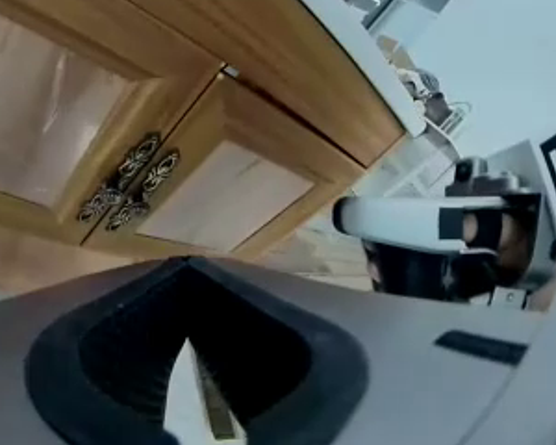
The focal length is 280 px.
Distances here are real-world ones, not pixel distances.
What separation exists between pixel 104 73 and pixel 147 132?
0.07m

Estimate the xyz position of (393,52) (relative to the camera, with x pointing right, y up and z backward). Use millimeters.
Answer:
(1057, 1304, -2114)

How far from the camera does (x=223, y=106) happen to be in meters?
0.21

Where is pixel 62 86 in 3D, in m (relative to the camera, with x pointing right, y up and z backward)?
(-0.149, 0.088, -0.140)

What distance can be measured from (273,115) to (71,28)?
18.4 cm

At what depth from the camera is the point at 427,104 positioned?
1.69 meters

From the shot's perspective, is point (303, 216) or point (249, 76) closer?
point (249, 76)

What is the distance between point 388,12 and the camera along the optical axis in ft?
9.36

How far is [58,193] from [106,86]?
137 millimetres

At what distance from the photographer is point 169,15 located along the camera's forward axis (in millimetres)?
135

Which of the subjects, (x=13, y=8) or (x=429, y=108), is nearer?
(x=13, y=8)

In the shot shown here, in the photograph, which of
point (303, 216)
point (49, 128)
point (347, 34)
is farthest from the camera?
point (303, 216)

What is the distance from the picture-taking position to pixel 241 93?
0.693ft

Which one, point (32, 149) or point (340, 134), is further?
point (340, 134)

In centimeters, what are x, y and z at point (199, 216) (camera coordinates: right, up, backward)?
(-9.6, 0.5, -34.9)

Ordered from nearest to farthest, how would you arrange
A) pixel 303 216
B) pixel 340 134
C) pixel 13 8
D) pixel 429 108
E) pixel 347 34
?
pixel 13 8
pixel 347 34
pixel 340 134
pixel 303 216
pixel 429 108

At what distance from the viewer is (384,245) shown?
0.21 metres

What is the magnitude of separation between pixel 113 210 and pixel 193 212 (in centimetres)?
9.8

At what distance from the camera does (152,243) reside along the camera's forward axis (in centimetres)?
35.8

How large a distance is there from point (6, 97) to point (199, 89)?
153 millimetres

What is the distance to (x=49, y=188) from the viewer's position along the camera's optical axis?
0.694ft

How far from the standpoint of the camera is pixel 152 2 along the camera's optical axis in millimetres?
123

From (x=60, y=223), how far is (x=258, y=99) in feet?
0.83
